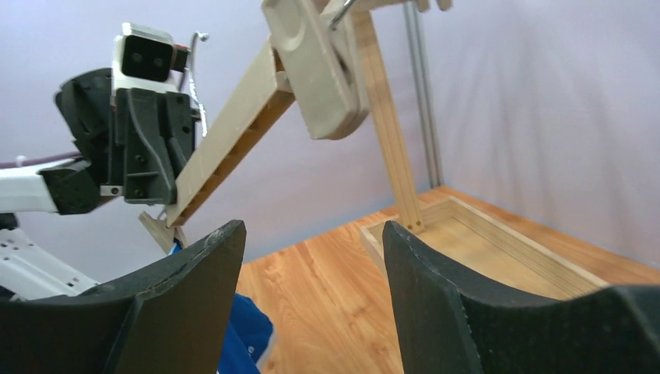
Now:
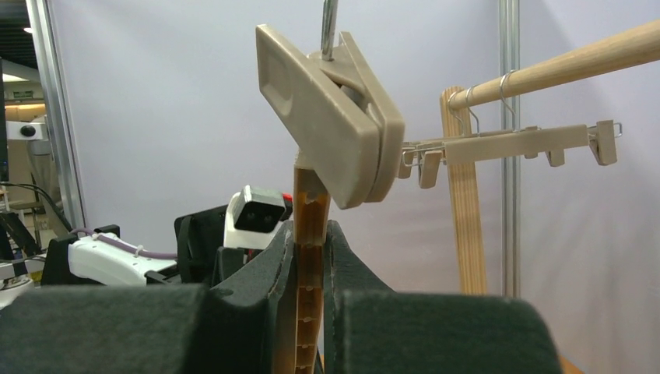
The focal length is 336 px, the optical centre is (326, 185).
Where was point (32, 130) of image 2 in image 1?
out of view
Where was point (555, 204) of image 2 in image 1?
[456, 62]
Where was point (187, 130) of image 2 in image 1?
[58, 49]
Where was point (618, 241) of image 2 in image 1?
[507, 80]
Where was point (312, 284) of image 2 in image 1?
moved
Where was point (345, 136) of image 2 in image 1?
moved
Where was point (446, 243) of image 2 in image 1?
[368, 125]
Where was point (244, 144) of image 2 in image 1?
hidden
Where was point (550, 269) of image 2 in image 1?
[460, 125]
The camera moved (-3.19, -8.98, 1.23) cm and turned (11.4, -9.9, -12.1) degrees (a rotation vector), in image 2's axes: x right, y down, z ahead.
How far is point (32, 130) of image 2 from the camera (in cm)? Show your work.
Match in image 1: out of view, so can't triangulate
Estimated depth ≈ 68.2 cm
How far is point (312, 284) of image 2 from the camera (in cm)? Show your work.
Match in image 1: it moved, so can't triangulate
Estimated depth ≈ 11.5 cm
